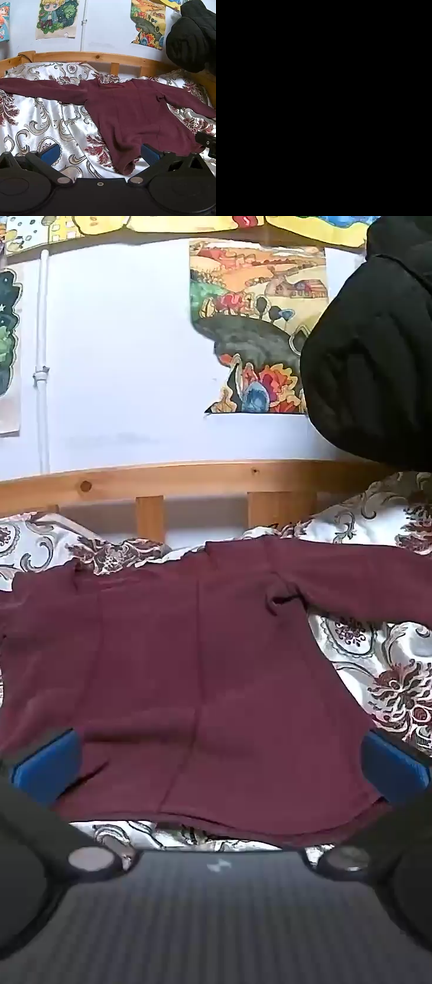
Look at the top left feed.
Of the floral bedspread at <32, 119> and the spot at pixel <151, 129>, the camera is closer to the floral bedspread at <32, 119>.
Seen from the camera, the maroon shirt at <132, 116> lies at a depth of 45.3 centimetres.
Between the spot at pixel <151, 129> and the floral bedspread at <32, 119>, the distance is 35.4 centimetres.
